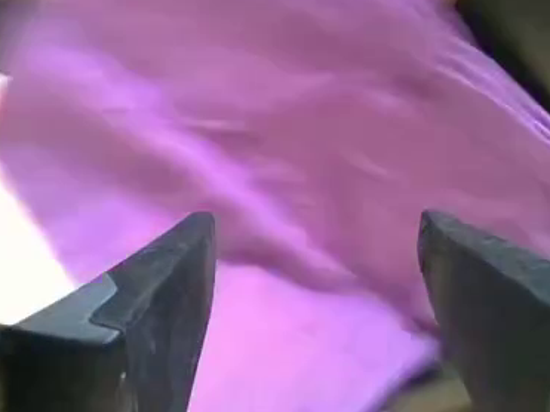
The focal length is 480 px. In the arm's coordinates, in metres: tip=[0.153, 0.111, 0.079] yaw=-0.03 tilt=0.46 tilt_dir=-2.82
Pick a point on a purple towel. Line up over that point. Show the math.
Purple towel: at (298, 119)
Where the gripper would land: (400, 100)
Gap right in the picture ≈ -0.038 m
Gap up in the picture ≈ -0.013 m
Picture right, in the arm's axes = (cos(yaw), sin(yaw)) = (cos(-0.03), sin(-0.03)) = (1.000, -0.030)
Picture up, in the arm's axes = (-sin(yaw), cos(yaw)) = (0.030, 1.000)
Move = gap right × picture right + gap up × picture up = -0.038 × (1.000, -0.030) + (-0.013) × (0.030, 1.000) = (-0.038, -0.012) m
New position = tip + move = (0.153, 0.111) + (-0.038, -0.012) = (0.115, 0.099) m
Length of the move = √((-0.038)² + (-0.012)²) = 0.040 m
Lined up already (within 0.02 m)? 0.040 ≥ 0.02, so no
